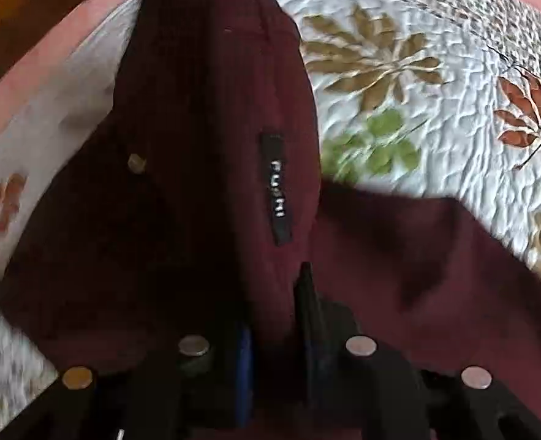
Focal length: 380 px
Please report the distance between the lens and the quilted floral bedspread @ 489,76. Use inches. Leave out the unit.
12.4
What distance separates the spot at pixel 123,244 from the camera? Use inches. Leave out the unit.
9.3
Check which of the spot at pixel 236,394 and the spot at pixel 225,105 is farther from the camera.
spot at pixel 225,105
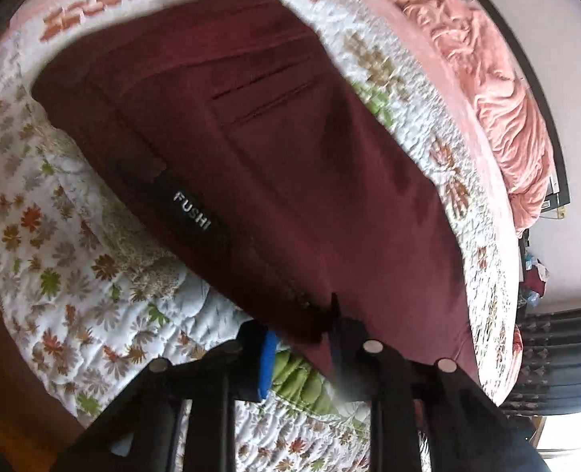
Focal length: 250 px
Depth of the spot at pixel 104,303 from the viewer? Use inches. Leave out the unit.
3.7
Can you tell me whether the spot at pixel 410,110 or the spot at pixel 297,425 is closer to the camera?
spot at pixel 297,425
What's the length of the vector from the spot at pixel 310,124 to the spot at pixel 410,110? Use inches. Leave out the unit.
10.6
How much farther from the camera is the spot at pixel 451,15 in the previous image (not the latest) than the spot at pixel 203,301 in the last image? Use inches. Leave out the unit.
8.9
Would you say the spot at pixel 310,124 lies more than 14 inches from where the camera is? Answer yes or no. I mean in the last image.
No.
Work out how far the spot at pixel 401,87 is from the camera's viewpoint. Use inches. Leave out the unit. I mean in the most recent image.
12.7
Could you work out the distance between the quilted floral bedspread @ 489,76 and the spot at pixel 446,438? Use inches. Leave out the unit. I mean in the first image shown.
14.4
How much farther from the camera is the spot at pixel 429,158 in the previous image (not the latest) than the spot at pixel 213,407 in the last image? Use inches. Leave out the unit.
8.9
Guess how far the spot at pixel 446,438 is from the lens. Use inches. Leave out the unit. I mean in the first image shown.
2.6
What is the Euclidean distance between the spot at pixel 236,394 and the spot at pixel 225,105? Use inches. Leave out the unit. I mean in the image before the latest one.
2.9
